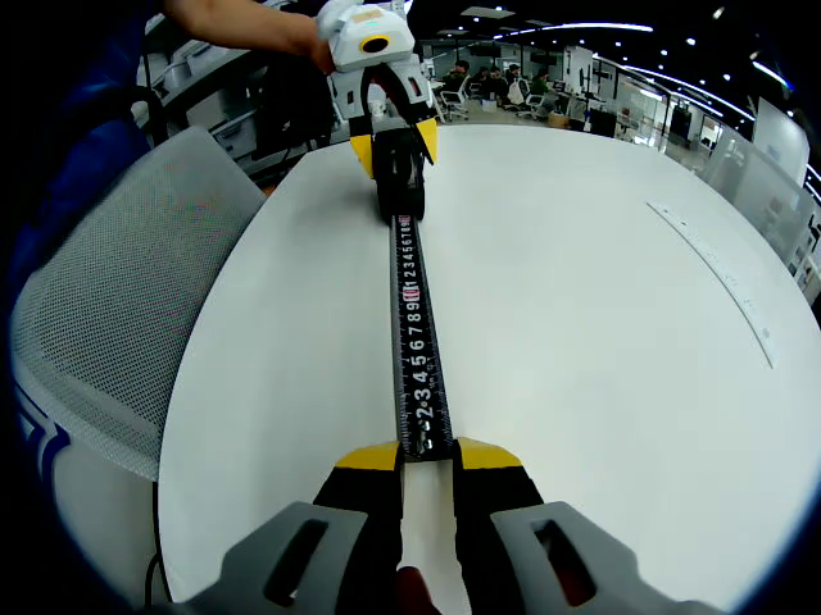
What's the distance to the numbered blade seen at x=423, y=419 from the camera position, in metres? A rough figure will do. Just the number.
0.12
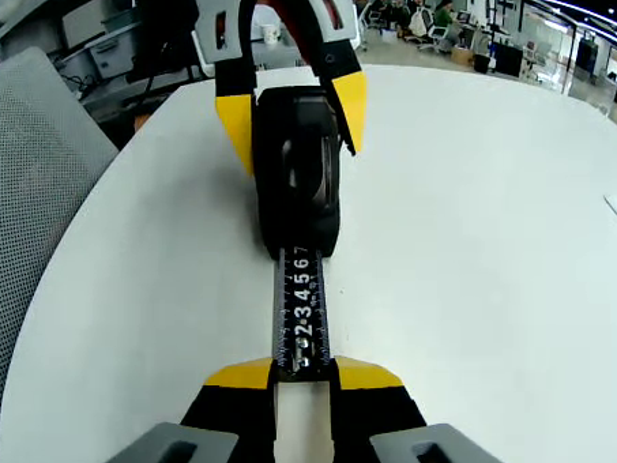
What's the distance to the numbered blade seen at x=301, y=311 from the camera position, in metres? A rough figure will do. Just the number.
0.13
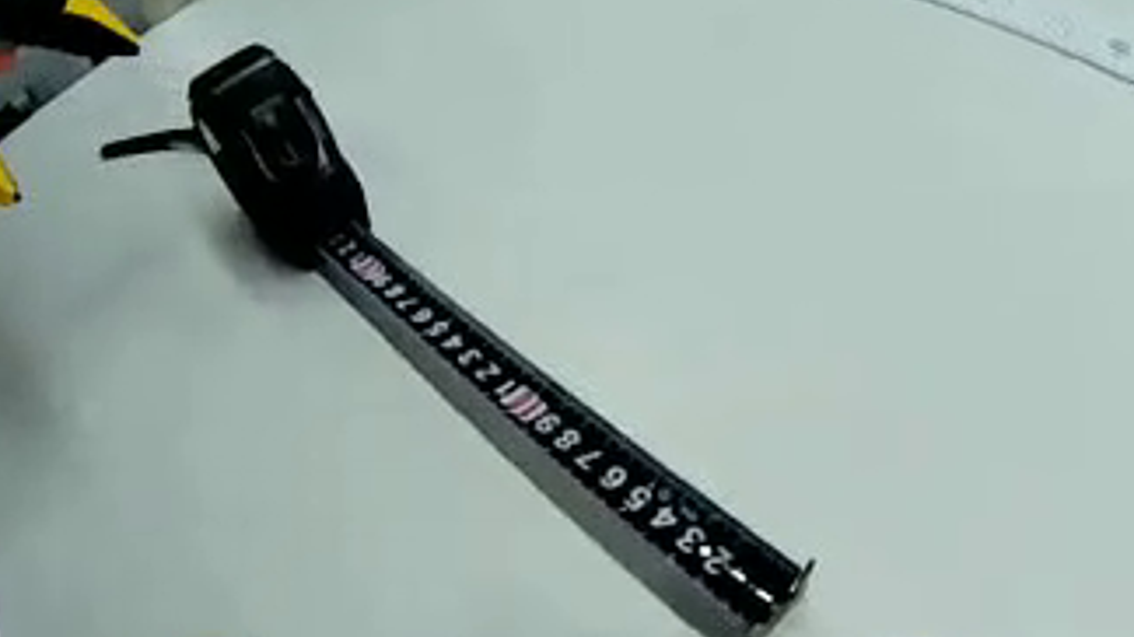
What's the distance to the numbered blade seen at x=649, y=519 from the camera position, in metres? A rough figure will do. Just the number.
0.20
